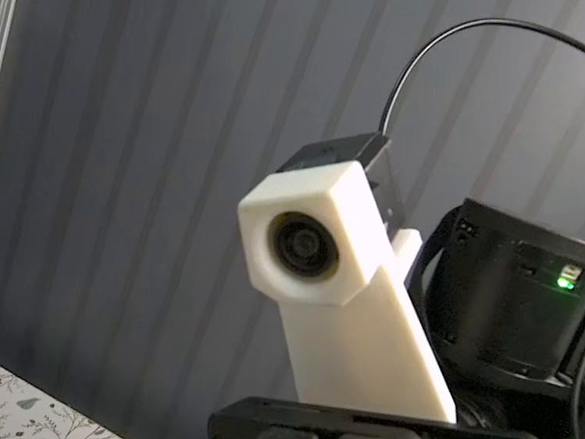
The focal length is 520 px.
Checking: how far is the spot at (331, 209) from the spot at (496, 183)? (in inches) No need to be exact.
about 20 in
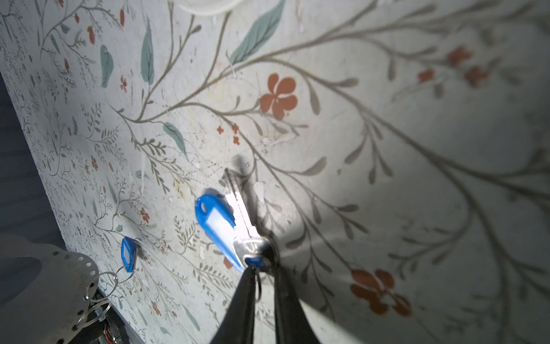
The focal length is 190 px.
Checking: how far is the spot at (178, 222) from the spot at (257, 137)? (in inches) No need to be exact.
about 4 in
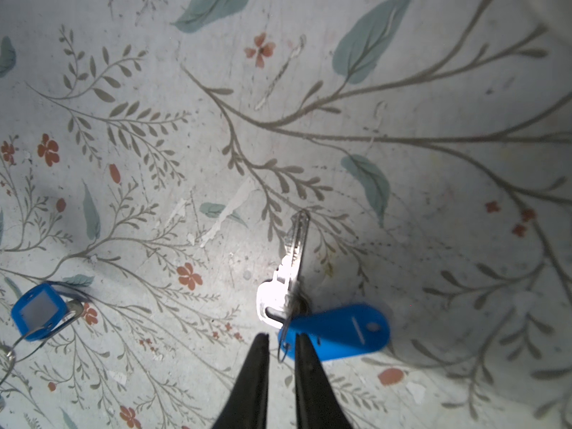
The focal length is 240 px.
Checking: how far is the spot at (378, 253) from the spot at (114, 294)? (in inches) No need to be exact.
about 6 in
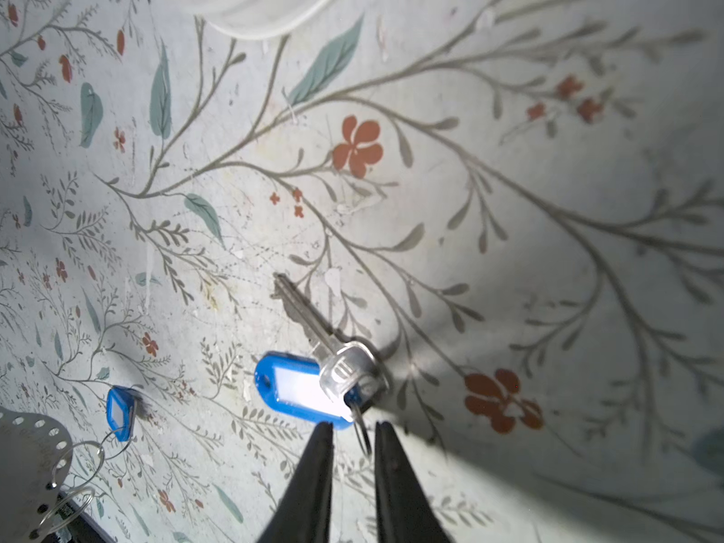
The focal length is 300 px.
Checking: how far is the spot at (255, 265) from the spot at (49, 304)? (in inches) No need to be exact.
about 10 in
